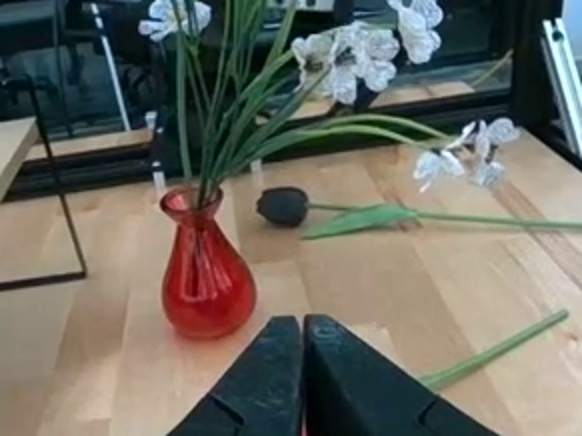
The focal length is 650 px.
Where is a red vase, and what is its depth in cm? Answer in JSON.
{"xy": [203, 283], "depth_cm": 45.0}
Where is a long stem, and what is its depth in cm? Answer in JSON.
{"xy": [541, 225], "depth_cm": 53.8}
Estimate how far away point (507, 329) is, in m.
0.433
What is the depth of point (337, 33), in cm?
31.8
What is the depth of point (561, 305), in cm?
44.8
